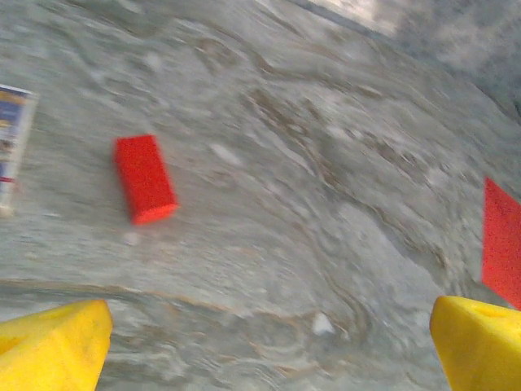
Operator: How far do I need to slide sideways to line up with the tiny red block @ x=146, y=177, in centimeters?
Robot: left 8.8 centimeters
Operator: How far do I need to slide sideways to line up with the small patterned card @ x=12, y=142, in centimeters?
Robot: left 16.9 centimeters
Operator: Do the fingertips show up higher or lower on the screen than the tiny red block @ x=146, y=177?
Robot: lower
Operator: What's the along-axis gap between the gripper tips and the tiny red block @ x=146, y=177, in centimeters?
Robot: 14.4 centimeters
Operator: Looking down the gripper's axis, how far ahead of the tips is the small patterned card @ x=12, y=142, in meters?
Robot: 0.132 meters
